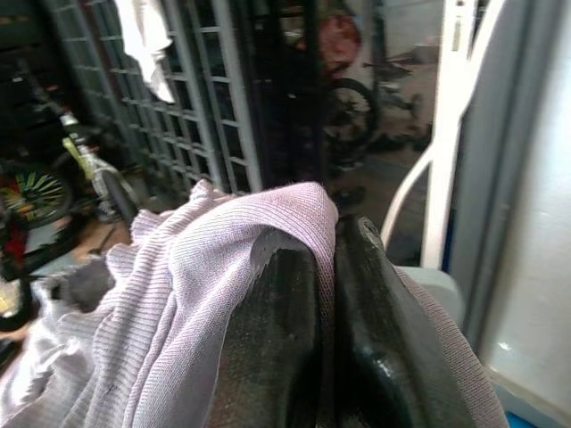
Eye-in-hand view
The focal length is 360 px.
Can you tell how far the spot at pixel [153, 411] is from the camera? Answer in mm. 89 millimetres
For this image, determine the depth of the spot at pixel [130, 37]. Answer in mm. 1147 millimetres
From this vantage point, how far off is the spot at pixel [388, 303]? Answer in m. 0.061 metres
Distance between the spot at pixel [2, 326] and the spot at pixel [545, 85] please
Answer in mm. 1502 millimetres
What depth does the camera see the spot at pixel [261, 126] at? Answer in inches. 41.7 inches
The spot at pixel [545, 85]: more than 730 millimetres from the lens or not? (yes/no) no
